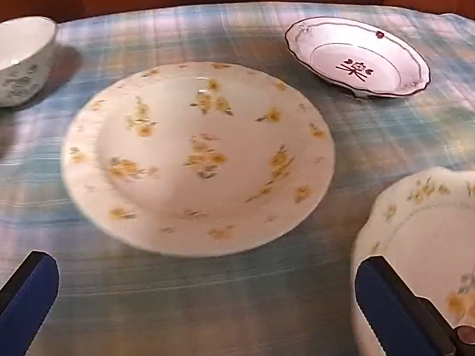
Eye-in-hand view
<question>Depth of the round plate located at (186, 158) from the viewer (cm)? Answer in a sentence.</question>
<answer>The round plate located at (186, 158) appears at a camera distance of 28.9 cm.</answer>
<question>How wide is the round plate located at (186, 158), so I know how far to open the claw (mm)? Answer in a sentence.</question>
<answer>From the image, the width of the round plate located at (186, 158) is estimated at 200 mm.</answer>
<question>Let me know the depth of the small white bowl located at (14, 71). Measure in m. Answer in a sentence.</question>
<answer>The distance from the camera to the small white bowl located at (14, 71) is 0.287 m.</answer>
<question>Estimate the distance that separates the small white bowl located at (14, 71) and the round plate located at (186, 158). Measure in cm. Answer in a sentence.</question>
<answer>The distance from the small white bowl located at (14, 71) to the round plate located at (186, 158) is 17.6 cm.</answer>
